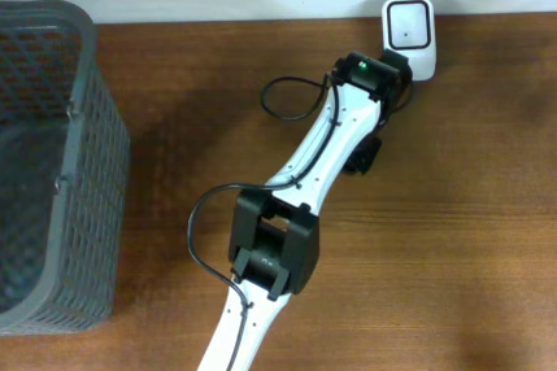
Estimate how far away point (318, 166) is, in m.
0.660
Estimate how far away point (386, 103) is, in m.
0.747
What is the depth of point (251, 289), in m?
0.673
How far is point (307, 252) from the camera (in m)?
0.637
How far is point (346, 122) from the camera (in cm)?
69.0
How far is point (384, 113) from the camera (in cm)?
76.7
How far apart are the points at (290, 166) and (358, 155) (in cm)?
24.6
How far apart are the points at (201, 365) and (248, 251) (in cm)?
14.4
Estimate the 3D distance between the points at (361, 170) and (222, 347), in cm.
33.8
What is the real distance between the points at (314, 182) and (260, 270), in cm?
12.2
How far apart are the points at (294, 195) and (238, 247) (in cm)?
9.5
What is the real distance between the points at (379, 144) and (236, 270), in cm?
33.6
